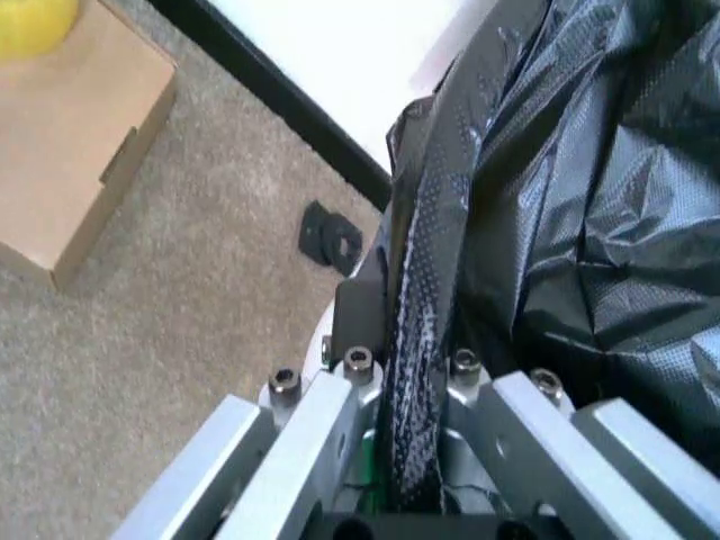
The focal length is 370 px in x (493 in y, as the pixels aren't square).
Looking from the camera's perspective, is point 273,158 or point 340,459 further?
point 273,158

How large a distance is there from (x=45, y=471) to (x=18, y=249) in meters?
0.134

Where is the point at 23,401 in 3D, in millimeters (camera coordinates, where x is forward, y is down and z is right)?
(291, 77, -270)

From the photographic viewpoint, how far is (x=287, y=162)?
477mm

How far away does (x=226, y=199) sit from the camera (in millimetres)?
423

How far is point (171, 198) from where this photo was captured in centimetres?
39.0

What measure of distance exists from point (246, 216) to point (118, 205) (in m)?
0.129

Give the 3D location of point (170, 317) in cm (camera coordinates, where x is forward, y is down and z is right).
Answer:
(36.5, 3.4, -18.8)

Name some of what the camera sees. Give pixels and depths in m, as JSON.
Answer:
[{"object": "cardboard box", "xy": [80, 136], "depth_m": 0.301}]

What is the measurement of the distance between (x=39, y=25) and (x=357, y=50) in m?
0.271

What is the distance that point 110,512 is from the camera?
11.92 inches

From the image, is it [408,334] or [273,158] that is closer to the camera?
[408,334]

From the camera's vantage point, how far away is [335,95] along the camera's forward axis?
0.436 metres

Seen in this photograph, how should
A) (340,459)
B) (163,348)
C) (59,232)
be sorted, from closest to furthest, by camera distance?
1. (340,459)
2. (59,232)
3. (163,348)

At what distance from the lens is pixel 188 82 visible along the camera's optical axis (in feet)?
1.397

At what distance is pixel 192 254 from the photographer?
15.35 inches

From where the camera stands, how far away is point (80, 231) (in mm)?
297

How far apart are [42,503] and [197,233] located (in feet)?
0.706
